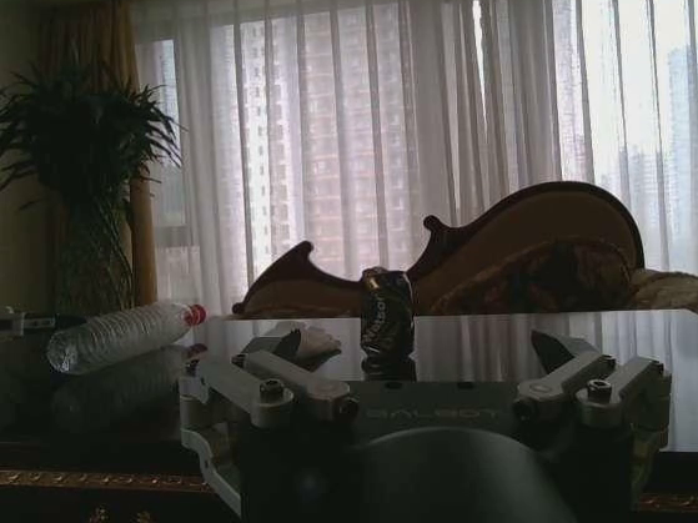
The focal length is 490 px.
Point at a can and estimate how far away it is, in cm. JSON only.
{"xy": [388, 312], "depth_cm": 53.2}
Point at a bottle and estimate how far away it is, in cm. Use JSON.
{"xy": [120, 336], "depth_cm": 58.0}
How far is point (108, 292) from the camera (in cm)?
217.7
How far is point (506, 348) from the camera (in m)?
0.559
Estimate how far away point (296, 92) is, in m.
2.701
